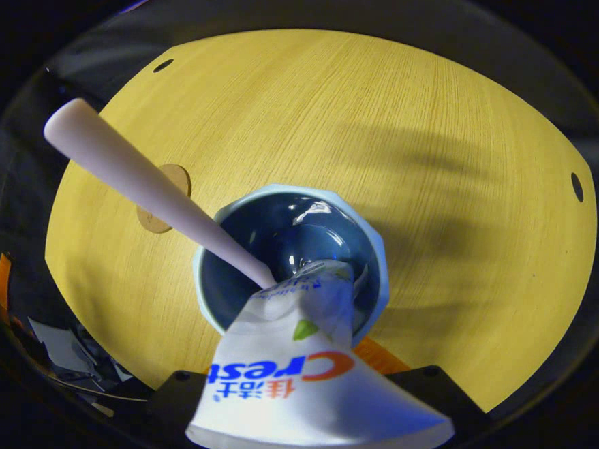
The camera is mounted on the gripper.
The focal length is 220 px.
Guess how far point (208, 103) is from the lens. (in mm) 220 millimetres
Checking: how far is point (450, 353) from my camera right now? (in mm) 135 millimetres
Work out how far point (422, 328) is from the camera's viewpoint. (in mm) 147 millimetres
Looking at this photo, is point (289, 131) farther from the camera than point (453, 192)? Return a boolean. true
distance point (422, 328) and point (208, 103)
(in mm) 361 millimetres
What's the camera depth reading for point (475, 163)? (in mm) 157 millimetres
